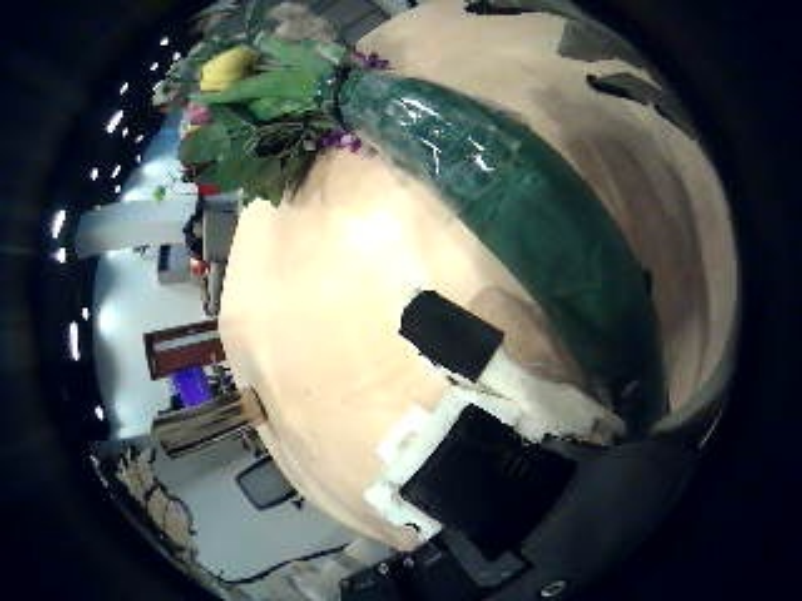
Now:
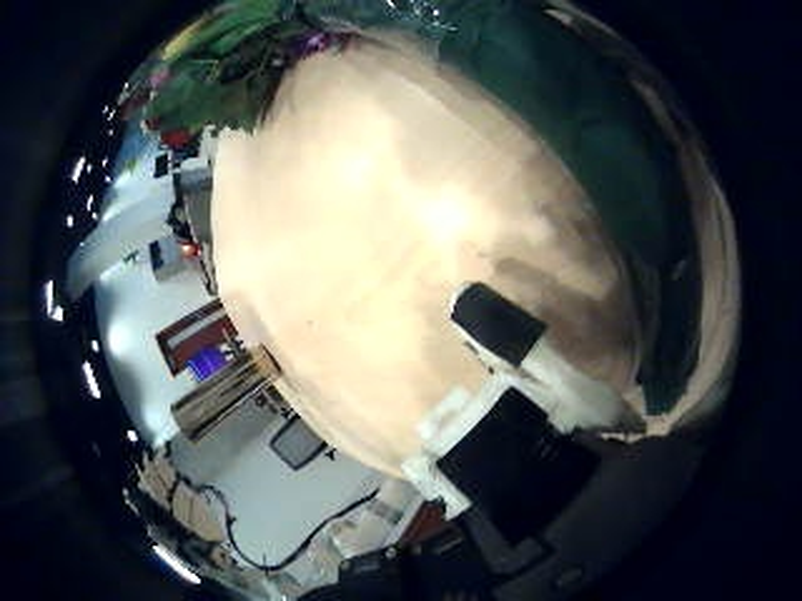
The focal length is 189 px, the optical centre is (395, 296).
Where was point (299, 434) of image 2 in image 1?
[269, 477]
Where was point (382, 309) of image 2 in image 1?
[373, 401]
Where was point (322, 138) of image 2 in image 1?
[341, 251]
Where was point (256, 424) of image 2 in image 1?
[226, 456]
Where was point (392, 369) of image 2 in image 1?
[376, 446]
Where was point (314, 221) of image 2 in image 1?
[326, 316]
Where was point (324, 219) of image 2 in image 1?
[335, 318]
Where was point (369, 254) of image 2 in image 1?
[369, 359]
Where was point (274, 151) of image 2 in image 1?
[297, 238]
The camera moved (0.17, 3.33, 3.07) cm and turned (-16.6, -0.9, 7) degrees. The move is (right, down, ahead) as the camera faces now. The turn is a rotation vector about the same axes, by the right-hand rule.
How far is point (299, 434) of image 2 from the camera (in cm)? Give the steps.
Match in image 1: (269, 477)
Lens distortion: too large to triangulate
Depth by eye ≈ 148.9 cm
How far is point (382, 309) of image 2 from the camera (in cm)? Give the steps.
Match in image 1: (373, 401)
Lens distortion: too large to triangulate
Depth by eye ≈ 12.7 cm
